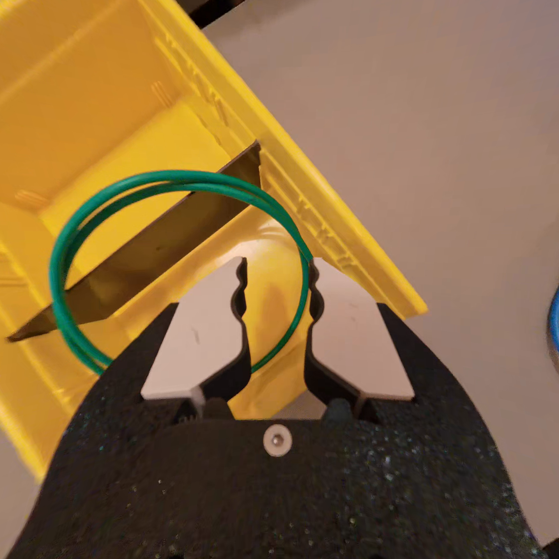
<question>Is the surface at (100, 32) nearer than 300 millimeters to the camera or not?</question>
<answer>Yep</answer>
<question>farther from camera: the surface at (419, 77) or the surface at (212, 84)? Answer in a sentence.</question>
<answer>In this photo, of the surface at (419, 77) and the surface at (212, 84), the more distant one is the surface at (419, 77).</answer>
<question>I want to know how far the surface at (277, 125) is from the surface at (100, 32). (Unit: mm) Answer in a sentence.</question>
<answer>A string stretched from the surface at (277, 125) to the surface at (100, 32) would measure 156 millimeters.</answer>
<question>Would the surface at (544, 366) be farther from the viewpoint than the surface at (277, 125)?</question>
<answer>Yep</answer>
